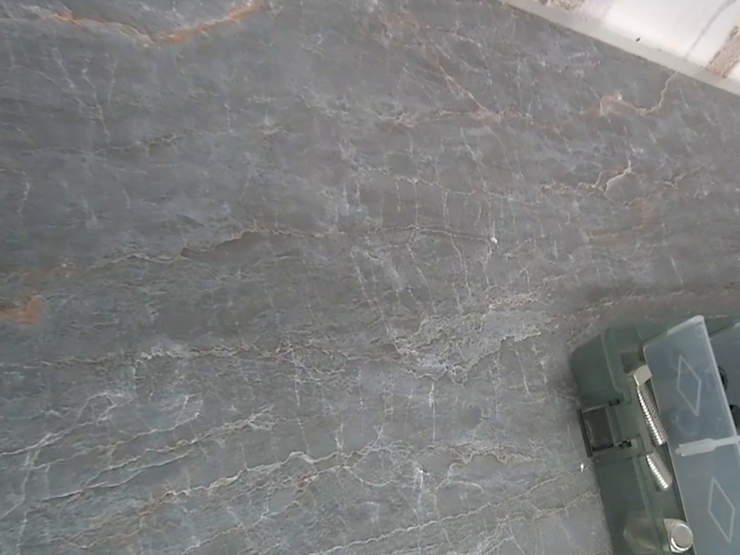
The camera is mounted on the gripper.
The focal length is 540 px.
Q1. Which one is more in the foreground, pixel (554, 520) or pixel (509, 99)?
A1. Pixel (554, 520).

Q2. How much is the distance from pixel (427, 70) to pixel (596, 442)?
A2. Around 25.1 cm.

Q3. Where along the depth axis is pixel (209, 203), counting from the camera?
A3. Around 30.3 cm.

